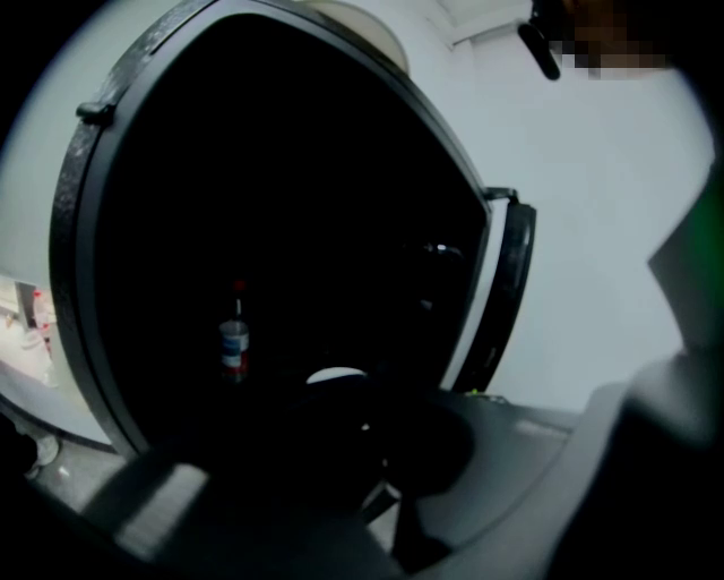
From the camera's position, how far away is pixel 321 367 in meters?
0.451

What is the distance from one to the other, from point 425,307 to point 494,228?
161 millimetres

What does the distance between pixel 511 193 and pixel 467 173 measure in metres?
0.101

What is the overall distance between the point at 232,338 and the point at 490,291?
0.426 m

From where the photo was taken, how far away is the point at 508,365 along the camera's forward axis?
0.443m

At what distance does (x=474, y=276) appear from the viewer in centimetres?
21.5

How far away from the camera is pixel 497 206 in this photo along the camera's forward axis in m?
0.206

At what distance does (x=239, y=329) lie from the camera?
272 mm

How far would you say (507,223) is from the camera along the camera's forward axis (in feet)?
0.618

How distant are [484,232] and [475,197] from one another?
0.060 meters

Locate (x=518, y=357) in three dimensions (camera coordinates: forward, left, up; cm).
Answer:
(42.6, -50.2, -22.2)

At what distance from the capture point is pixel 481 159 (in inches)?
20.44

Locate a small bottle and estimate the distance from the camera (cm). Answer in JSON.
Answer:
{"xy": [234, 346], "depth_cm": 26.3}

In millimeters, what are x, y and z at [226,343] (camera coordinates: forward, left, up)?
(255, 254, -99)

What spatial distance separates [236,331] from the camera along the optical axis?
0.269m
